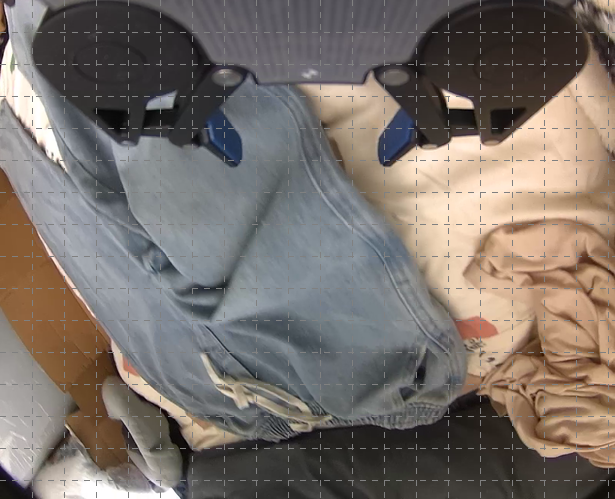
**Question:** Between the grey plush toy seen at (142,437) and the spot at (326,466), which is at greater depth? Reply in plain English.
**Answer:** Between the grey plush toy seen at (142,437) and the spot at (326,466), the one lying at greater depth is the grey plush toy seen at (142,437).

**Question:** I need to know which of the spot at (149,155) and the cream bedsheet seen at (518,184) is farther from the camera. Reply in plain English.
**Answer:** Of the spot at (149,155) and the cream bedsheet seen at (518,184), the more remote from the camera is the spot at (149,155).

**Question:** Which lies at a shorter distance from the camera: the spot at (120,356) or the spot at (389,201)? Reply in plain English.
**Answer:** Comparing how far the spot at (120,356) and the spot at (389,201) are from the camera, the nearer is the spot at (389,201).

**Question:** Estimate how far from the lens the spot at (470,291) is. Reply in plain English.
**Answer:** Judging by eye, the spot at (470,291) is 0.192 metres from the camera.

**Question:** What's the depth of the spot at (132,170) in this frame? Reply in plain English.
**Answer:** Judging by eye, the spot at (132,170) is 0.196 metres from the camera.

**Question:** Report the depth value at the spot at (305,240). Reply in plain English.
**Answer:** Relative to the camera, the spot at (305,240) sits at a depth of 0.164 metres.

